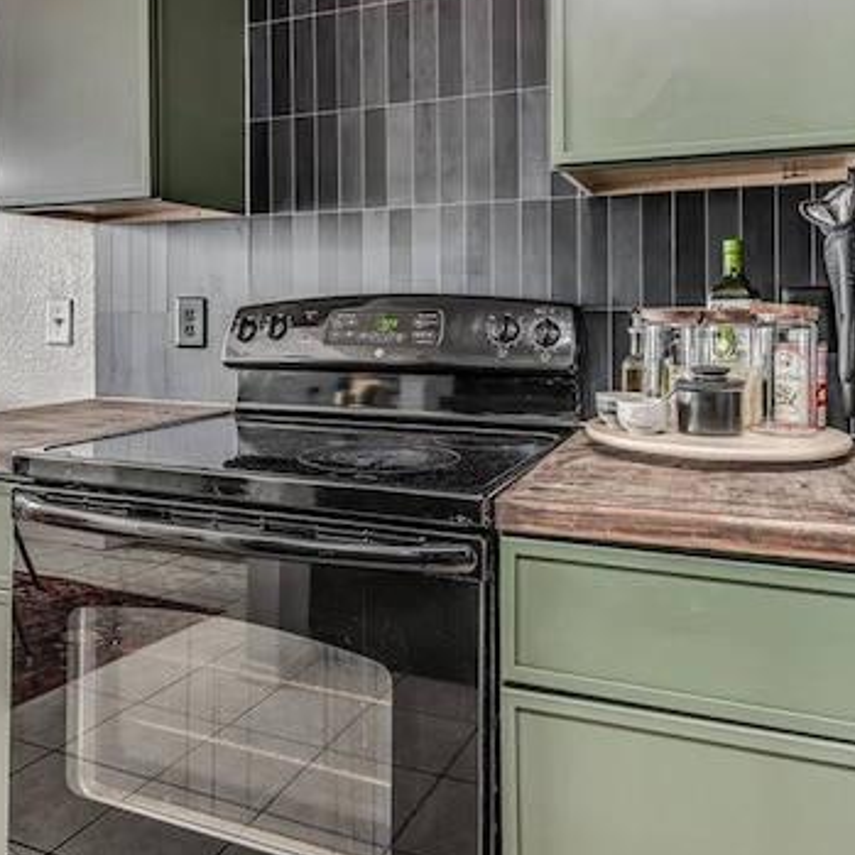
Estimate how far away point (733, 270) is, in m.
1.577
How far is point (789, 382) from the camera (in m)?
1.418
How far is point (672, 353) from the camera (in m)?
1.591
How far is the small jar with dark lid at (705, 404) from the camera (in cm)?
135.4
